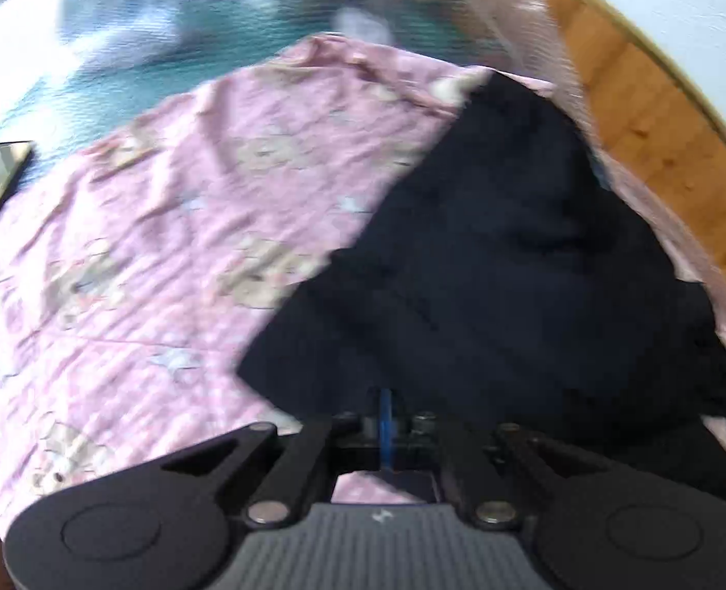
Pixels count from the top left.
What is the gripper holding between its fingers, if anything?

The gripper doesn't appear to be holding anything.

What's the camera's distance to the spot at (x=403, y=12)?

Roughly 46 cm.

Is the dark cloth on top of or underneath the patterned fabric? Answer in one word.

On

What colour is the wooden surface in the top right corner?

Orange-brown

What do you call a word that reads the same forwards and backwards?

A palindrome

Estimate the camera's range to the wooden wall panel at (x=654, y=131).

The camera is 43 cm from the wooden wall panel at (x=654, y=131).

